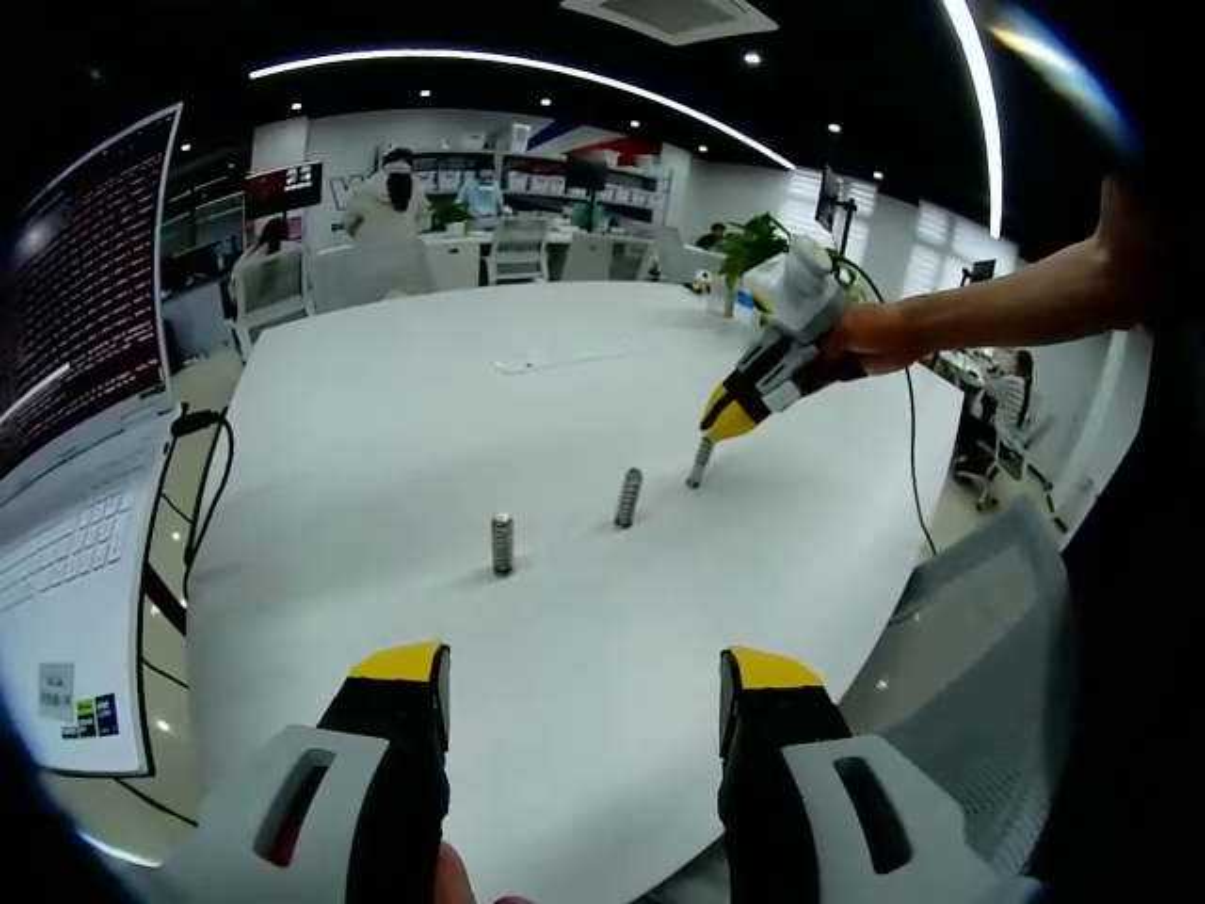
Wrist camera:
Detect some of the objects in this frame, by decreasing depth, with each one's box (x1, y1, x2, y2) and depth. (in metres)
1. black computer monitor: [565, 156, 608, 192], 3.400 m
2. green potted plant: [431, 203, 473, 234], 2.879 m
3. white office chair: [488, 217, 552, 284], 2.726 m
4. white office chair: [653, 224, 725, 284], 1.850 m
5. black computer monitor: [815, 166, 840, 232], 1.515 m
6. white office chair: [309, 237, 435, 313], 0.950 m
7. green potted plant: [717, 213, 791, 290], 0.767 m
8. metal spring: [614, 467, 642, 529], 0.328 m
9. metal spring: [491, 514, 514, 576], 0.263 m

